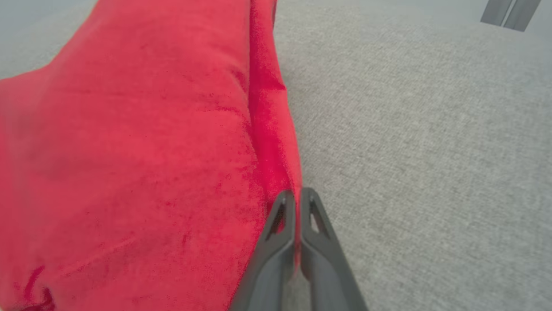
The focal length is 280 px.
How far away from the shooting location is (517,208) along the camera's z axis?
0.119 metres

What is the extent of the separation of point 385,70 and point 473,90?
5.7 cm

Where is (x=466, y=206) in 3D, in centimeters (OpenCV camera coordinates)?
(8.6, 2.3, 12.2)

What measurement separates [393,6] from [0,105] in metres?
0.327

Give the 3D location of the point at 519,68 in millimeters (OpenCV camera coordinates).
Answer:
(171, -62, 192)

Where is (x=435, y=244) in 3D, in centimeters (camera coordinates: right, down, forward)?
(6.6, 3.7, 11.2)

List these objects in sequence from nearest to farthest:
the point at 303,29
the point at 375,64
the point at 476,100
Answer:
the point at 476,100
the point at 375,64
the point at 303,29

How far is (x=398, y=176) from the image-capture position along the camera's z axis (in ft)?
0.448

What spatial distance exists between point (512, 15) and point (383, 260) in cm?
57.7

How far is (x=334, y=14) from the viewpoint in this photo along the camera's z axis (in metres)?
0.277

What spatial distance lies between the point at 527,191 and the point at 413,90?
86 millimetres

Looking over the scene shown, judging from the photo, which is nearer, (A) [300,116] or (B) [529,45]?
(A) [300,116]

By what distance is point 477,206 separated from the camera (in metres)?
0.122

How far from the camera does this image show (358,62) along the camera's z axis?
20.7cm

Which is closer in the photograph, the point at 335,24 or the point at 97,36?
the point at 97,36

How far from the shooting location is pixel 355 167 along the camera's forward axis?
0.469 ft

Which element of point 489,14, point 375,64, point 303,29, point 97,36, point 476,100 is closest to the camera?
point 97,36

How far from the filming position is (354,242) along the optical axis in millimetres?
118

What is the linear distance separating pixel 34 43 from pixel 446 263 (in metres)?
0.412

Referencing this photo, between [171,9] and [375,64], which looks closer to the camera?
[171,9]

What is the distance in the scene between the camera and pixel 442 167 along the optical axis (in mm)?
138

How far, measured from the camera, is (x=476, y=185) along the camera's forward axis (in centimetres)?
12.9
